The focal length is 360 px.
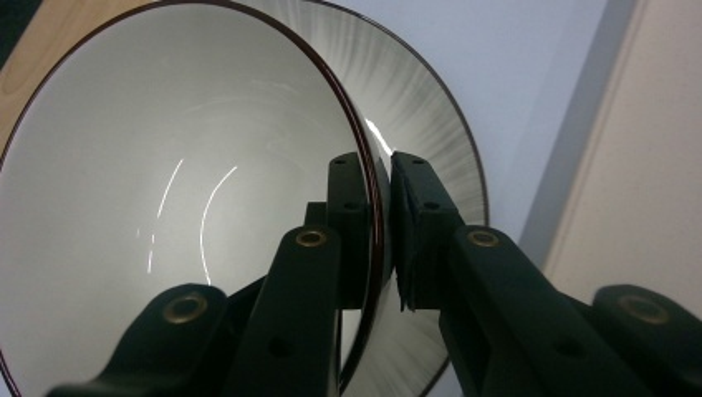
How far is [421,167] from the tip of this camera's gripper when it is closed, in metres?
0.017

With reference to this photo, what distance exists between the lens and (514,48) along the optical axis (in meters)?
0.164

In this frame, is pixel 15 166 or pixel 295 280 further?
pixel 15 166

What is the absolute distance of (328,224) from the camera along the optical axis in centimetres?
8.1

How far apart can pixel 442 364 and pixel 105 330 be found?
0.399ft

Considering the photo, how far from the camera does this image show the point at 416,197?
86 mm

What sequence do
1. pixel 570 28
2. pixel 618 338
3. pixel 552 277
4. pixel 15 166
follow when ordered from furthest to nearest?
1. pixel 570 28
2. pixel 552 277
3. pixel 15 166
4. pixel 618 338

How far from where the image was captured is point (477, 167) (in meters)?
0.125

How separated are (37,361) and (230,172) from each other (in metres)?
0.092

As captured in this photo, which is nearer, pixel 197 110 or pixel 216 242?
pixel 197 110

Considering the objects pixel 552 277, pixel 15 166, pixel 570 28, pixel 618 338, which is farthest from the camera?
pixel 570 28

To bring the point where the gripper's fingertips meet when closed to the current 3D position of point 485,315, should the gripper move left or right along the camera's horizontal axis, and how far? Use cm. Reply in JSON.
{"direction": "right", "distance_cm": 1.8}

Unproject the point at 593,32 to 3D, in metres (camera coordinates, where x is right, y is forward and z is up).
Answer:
(0.109, 0.161, 0.075)

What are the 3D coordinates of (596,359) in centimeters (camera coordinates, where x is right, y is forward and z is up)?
(3.2, 4.6, -2.1)

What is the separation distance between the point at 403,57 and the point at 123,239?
0.423 ft

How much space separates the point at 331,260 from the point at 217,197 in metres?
0.087

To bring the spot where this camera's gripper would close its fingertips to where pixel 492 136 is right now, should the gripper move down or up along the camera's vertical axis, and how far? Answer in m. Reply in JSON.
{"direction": "up", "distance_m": 0.023}

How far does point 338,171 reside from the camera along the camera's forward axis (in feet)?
0.319

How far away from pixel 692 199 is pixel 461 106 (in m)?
0.097

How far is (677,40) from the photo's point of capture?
0.153 metres

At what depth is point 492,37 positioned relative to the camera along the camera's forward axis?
167 millimetres

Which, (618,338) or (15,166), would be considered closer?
(618,338)

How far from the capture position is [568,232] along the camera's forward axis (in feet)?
0.471

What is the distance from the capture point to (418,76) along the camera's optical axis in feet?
0.451

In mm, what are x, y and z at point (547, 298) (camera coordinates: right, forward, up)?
(32, 58, -16)

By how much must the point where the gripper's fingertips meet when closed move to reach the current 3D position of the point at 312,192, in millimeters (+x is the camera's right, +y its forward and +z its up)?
(-19, 24, -2)

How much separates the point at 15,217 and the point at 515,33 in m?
0.213
